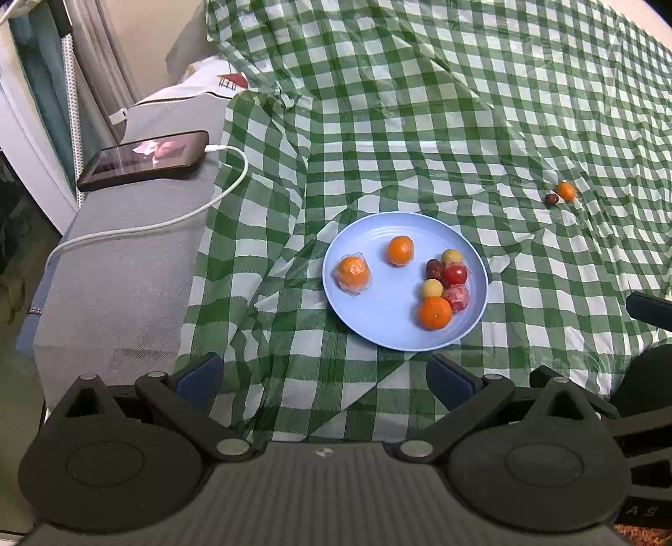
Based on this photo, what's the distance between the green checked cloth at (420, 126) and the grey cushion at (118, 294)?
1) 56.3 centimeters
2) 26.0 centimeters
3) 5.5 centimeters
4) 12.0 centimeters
1

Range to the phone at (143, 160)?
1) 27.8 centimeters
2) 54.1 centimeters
1

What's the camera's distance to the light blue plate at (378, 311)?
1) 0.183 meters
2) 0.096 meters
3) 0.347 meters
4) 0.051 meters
3

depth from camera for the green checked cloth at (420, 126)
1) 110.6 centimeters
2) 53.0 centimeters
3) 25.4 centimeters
2

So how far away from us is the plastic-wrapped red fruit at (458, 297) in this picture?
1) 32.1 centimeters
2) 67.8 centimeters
1

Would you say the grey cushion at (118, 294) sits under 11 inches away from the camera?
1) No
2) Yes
2

